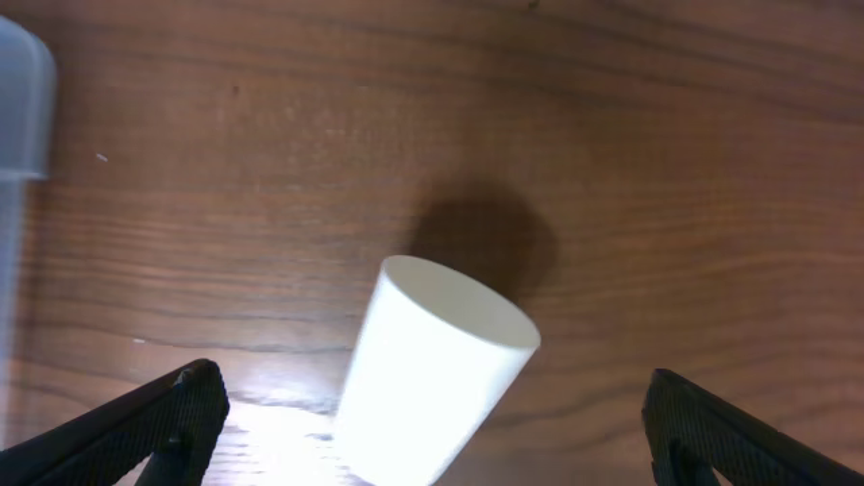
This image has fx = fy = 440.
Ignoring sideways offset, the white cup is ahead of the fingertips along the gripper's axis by 0.05m.
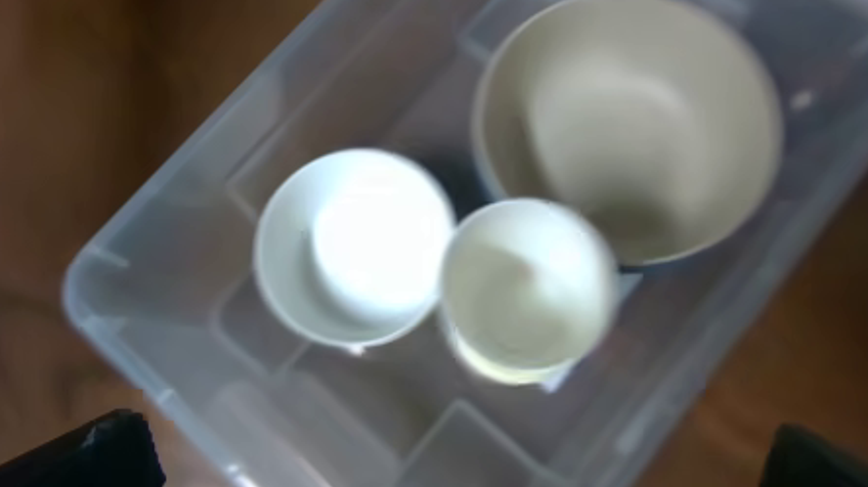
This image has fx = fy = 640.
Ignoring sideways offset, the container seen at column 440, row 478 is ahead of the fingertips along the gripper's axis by 0.23m.
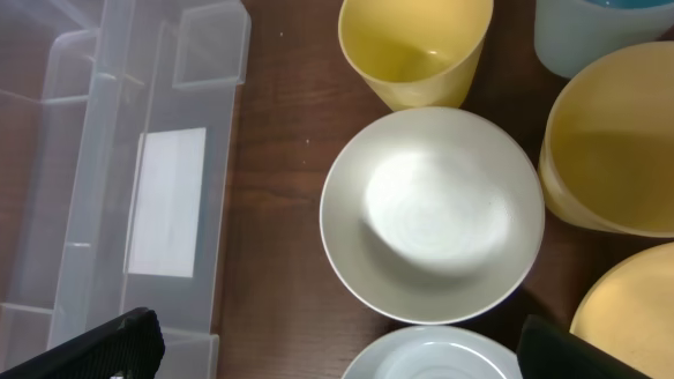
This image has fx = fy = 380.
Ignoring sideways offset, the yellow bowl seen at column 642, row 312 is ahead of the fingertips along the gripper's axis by 0.09m.
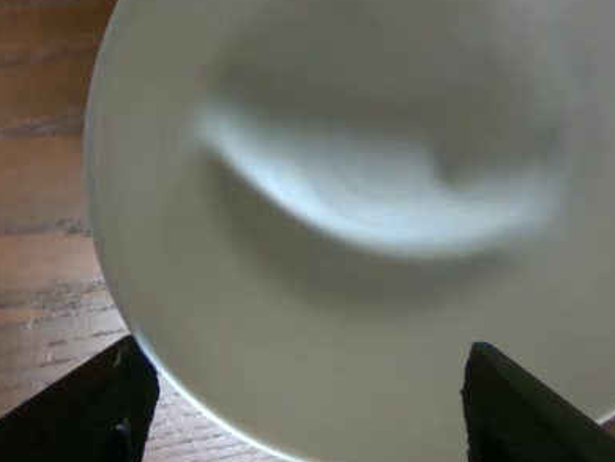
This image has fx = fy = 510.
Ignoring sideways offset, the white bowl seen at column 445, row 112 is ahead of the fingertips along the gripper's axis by 0.05m.
